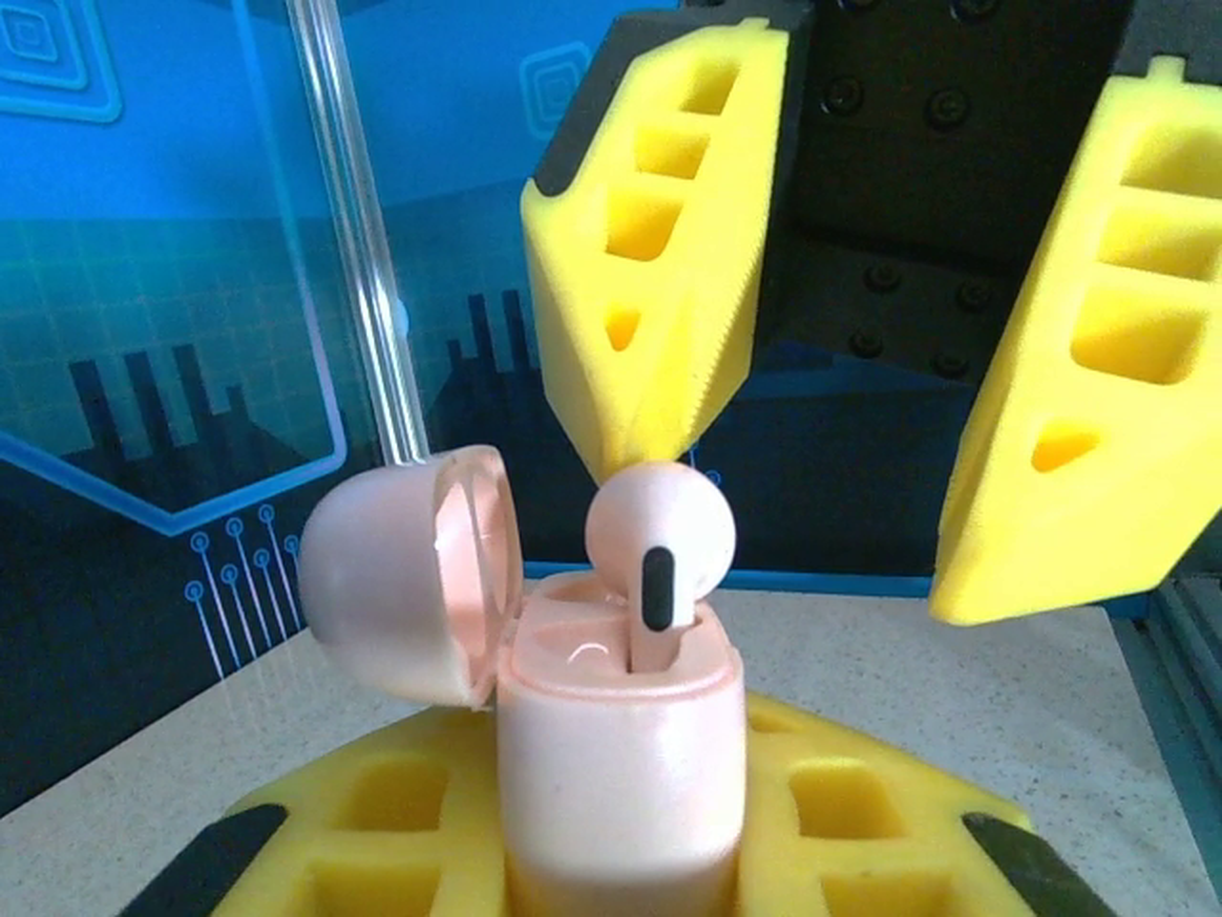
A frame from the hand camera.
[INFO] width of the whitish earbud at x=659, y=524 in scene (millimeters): 14
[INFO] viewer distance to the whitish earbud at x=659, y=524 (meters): 0.073
